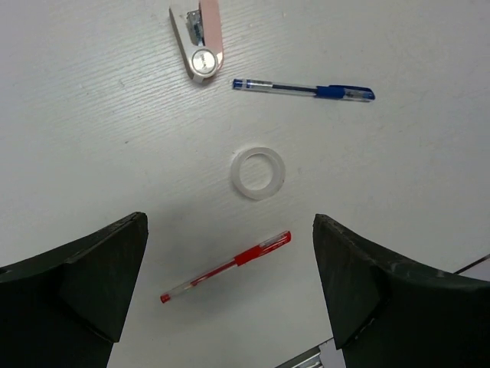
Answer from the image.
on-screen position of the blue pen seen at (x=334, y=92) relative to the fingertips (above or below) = Above.
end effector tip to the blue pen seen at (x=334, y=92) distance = 0.21 meters.
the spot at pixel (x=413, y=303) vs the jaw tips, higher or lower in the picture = Lower.
